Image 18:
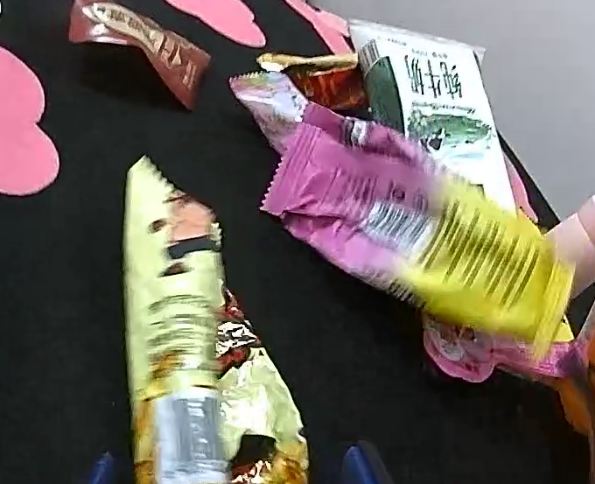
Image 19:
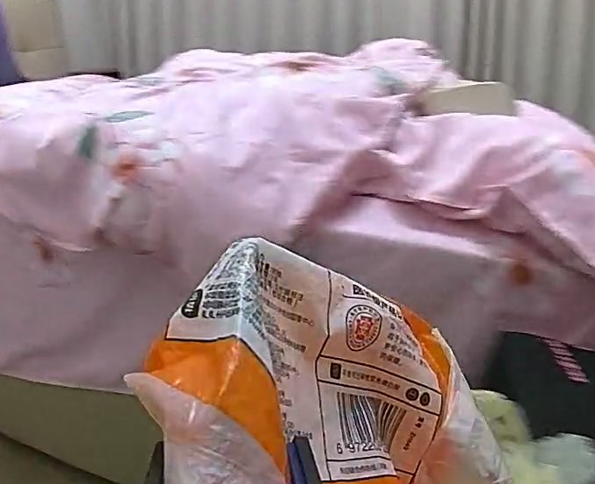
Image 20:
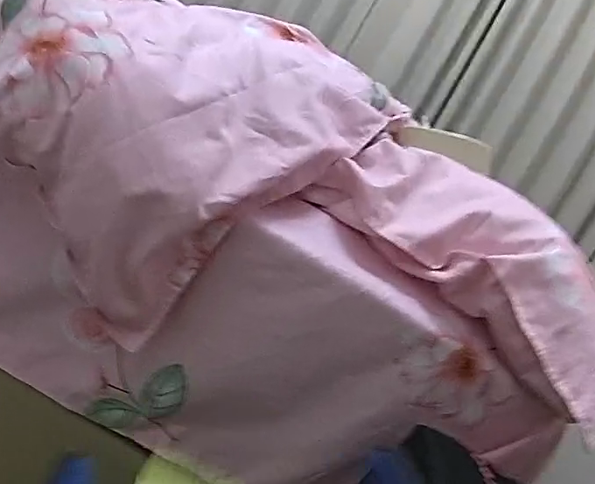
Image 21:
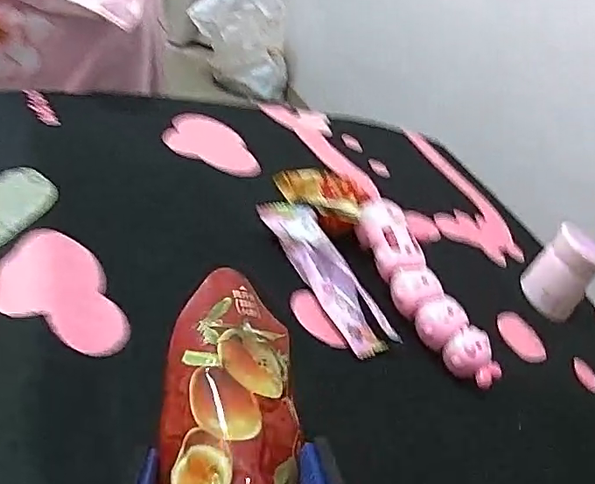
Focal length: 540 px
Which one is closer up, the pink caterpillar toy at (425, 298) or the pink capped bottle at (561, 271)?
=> Should be the pink caterpillar toy.
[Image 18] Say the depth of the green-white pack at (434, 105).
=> Close to 255 mm.
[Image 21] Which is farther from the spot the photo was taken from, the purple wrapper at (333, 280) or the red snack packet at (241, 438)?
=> The purple wrapper sits farther back.
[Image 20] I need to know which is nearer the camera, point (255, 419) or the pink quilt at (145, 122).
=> the pink quilt at (145, 122)
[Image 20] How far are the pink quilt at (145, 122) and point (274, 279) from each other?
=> Around 165 mm, point to point.
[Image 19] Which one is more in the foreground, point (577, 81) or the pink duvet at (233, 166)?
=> Should be the pink duvet at (233, 166).
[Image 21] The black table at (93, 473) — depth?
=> It's about 179 mm away.
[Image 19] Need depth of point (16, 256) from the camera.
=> Somewhere near 723 mm.
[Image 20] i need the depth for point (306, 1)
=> 2118 mm from the camera.
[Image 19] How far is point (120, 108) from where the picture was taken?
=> Around 599 mm.
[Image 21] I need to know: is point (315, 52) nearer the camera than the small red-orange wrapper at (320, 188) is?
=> no
